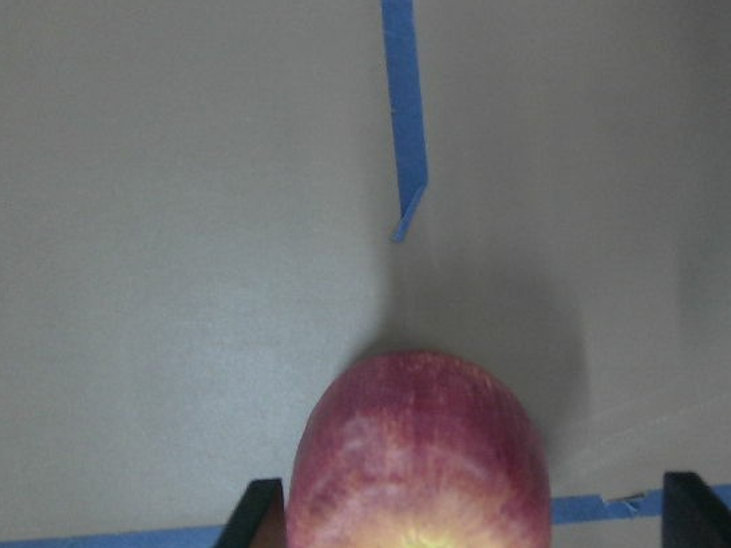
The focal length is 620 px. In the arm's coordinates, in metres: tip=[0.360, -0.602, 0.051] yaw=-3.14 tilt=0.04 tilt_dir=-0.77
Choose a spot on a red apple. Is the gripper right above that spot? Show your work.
Red apple: pixel (418, 489)
Where the gripper would land: (468, 489)
Error right in the picture ≈ -0.013 m
Error up in the picture ≈ 0.005 m
Picture right, in the arm's axes = (cos(yaw), sin(yaw)) = (cos(-3.14), sin(-3.14)) = (-1.000, -0.002)
Picture up, in the arm's axes = (-sin(yaw), cos(yaw)) = (0.002, -1.000)
Move = error right × picture right + error up × picture up = -0.013 × (-1.000, -0.002) + 0.005 × (0.002, -1.000) = (0.013, -0.005) m
Target = tip + move = (0.360, -0.602) + (0.013, -0.005) = (0.373, -0.607) m
Length of the move = √(0.013² + (-0.005)²) = 0.014 m
Lined up (within 0.02 m)? 0.014 < 0.02, so yes
